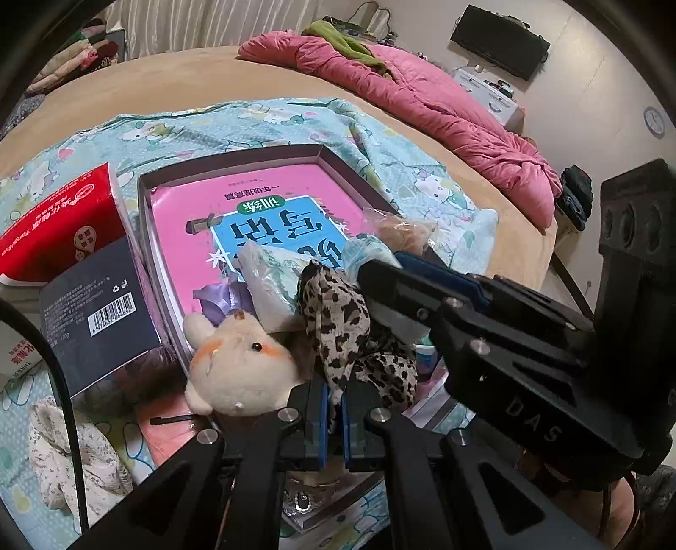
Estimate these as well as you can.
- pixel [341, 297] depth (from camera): 4.2 inches
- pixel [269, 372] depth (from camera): 4.3 inches
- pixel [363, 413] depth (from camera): 3.0 inches
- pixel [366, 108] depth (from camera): 23.5 inches
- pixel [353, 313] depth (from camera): 4.2 inches
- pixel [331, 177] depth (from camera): 12.1 inches
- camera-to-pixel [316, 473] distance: 3.8 inches
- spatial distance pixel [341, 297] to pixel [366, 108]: 26.6 inches
